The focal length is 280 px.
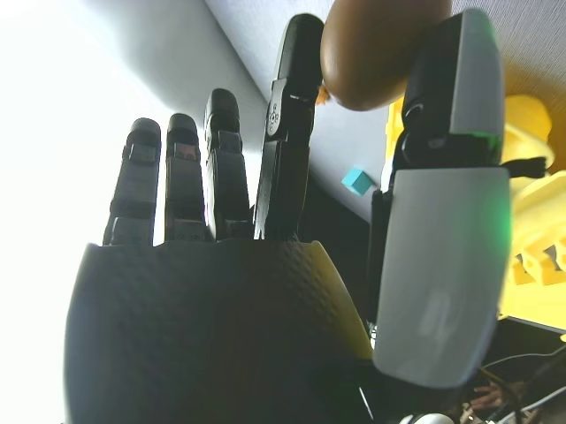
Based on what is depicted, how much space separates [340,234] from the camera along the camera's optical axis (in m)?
0.72

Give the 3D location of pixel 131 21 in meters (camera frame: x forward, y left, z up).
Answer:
(0.250, 0.143, 0.184)

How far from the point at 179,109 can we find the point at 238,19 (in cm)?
12.1

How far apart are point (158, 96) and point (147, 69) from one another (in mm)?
31

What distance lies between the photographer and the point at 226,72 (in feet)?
1.14

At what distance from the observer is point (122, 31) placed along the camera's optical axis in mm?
250

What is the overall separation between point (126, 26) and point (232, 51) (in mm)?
125

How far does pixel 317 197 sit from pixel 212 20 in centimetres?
49.2

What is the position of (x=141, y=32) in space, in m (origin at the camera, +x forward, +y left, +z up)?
(0.259, 0.137, 0.180)

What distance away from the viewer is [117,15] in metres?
0.24

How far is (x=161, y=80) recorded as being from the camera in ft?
0.97

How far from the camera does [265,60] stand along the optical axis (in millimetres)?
306

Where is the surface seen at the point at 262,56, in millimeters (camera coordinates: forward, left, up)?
(302, 26, 180)

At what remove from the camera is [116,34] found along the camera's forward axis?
250 millimetres

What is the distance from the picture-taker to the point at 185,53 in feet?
0.97

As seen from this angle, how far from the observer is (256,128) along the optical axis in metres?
0.43
